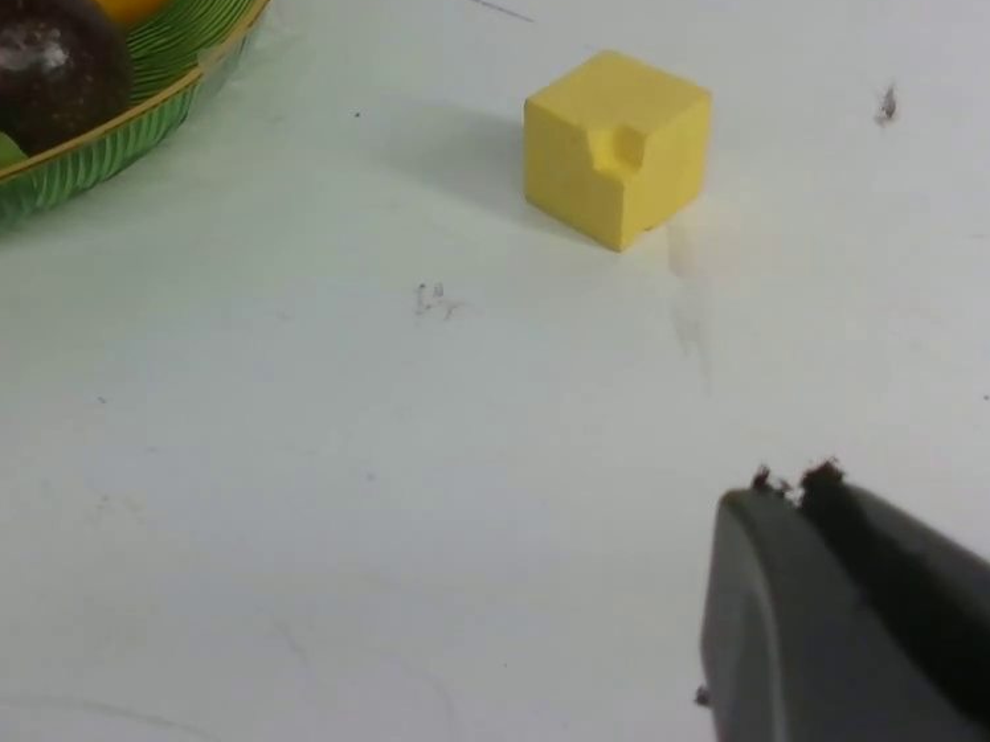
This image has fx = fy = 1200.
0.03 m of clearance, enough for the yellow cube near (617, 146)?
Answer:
Nope
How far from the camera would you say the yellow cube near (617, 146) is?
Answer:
Close to 309 mm.
